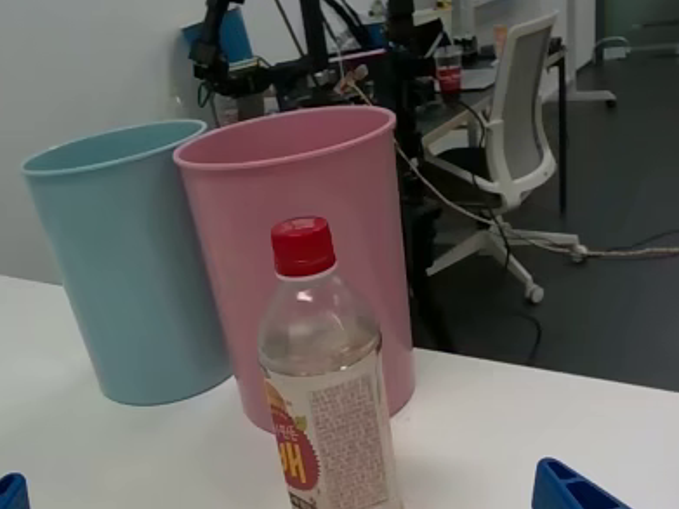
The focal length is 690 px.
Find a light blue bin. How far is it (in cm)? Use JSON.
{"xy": [124, 263], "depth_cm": 55.0}
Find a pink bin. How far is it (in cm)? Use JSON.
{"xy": [242, 254], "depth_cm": 46.4}
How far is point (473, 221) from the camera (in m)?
2.826
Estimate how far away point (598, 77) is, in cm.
546.1
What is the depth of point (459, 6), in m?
3.064
